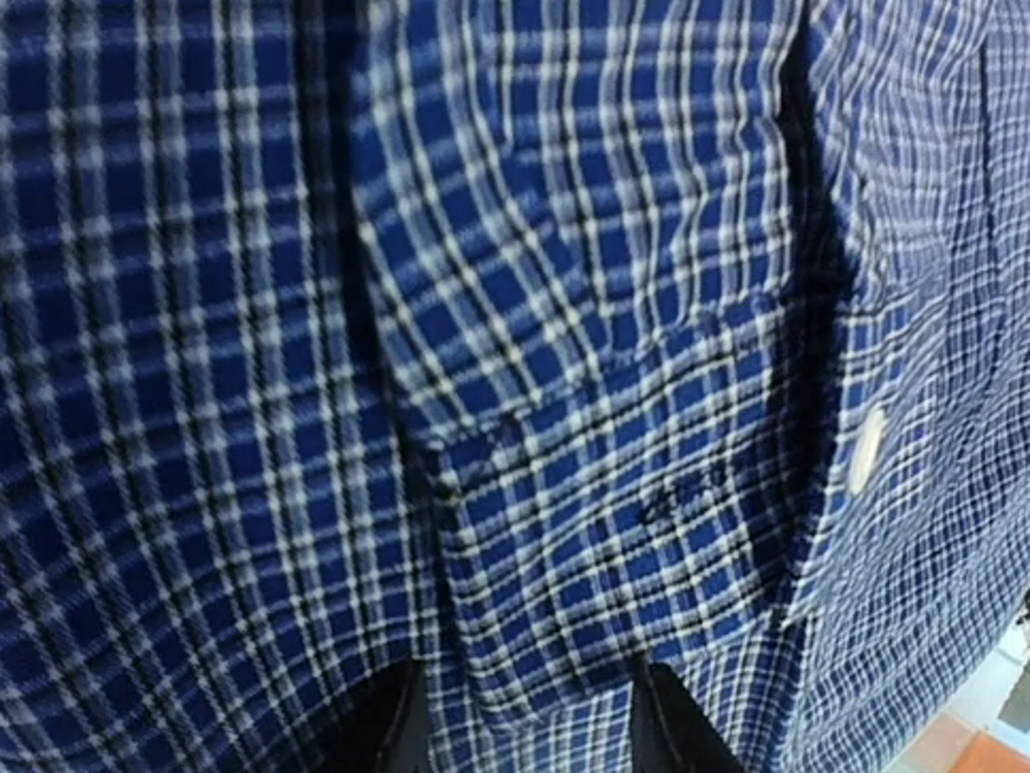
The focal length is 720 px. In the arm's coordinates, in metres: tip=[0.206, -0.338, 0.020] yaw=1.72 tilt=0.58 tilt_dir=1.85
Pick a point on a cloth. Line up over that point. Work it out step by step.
Cloth: pixel (520, 245)
Going straight down, the gripper lands at: (528, 698)
Error right in the image ≈ 0.000 m
Error up in the image ≈ 0.066 m
Image right, in the arm's axes = (cos(yaw), sin(yaw)) = (cos(1.72), sin(1.72)) = (-0.149, 0.989)
Image up, in the arm's axes = (-sin(yaw), cos(yaw)) = (-0.989, -0.149)
Move = error right · image right + error up · image up = 0.000 · (-0.149, 0.989) + 0.066 · (-0.989, -0.149) = (-0.065, -0.010) m
Target = tip + move = (0.206, -0.338) + (-0.065, -0.010) = (0.141, -0.348) m
Length of the move = √((-0.065)² + (-0.010)²) = 0.066 m
Lined up before the move (within 0.02 m)? 0.066 ≥ 0.02, so no
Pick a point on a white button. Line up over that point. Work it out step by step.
White button: pixel (875, 422)
Going straight down, the gripper lands at: (528, 698)
Error right in the image ≈ 0.052 m
Error up in the image ≈ 0.035 m
Image right, in the arm's axes = (cos(yaw), sin(yaw)) = (cos(1.72), sin(1.72)) = (-0.149, 0.989)
Image up, in the arm's axes = (-sin(yaw), cos(yaw)) = (-0.989, -0.149)
Move = error right · image right + error up · image up = 0.052 · (-0.149, 0.989) + 0.035 · (-0.989, -0.149) = (-0.042, 0.046) m
Target = tip + move = (0.206, -0.338) + (-0.042, 0.046) = (0.164, -0.292) m
Length of the move = √((-0.042)² + 0.046²) = 0.062 m
Lined up before the move (within 0.02 m)? 0.062 ≥ 0.02, so no
